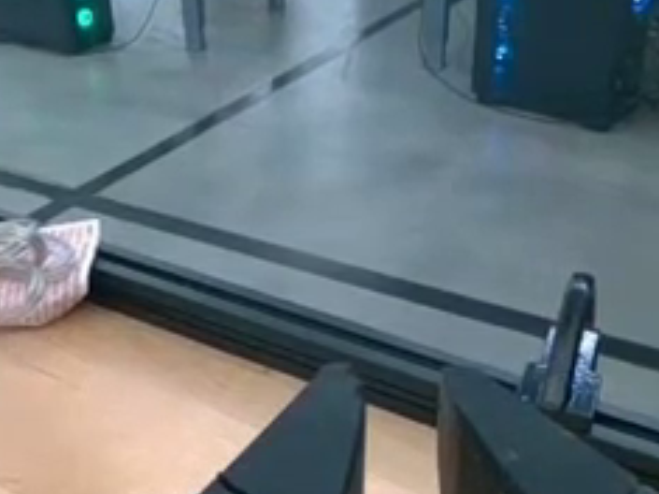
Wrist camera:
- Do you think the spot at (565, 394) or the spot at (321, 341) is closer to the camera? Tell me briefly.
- That's the spot at (565, 394).
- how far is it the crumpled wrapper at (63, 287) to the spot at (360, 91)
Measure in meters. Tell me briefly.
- Estimated: 2.35 metres.
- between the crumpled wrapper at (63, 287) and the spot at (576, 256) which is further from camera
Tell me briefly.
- The spot at (576, 256), it's more distant.
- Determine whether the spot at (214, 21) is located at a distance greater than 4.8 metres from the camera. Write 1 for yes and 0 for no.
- 0
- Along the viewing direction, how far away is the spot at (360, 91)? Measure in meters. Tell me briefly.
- Depth: 2.69 metres.
